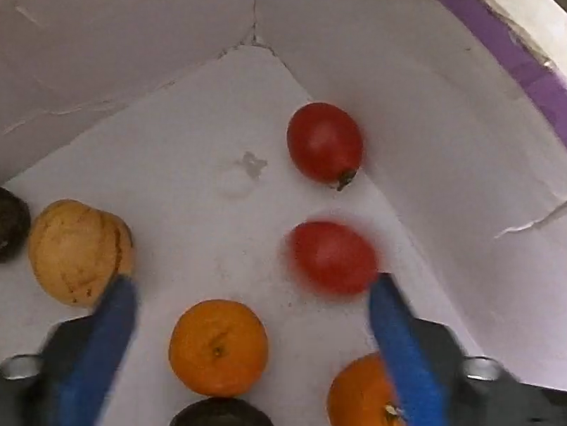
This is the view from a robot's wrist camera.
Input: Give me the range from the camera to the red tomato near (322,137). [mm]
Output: 183 millimetres
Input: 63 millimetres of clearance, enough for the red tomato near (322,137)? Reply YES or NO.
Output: YES
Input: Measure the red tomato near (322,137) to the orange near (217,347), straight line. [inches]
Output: 3.8 inches
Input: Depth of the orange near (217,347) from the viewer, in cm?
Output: 15.1 centimetres
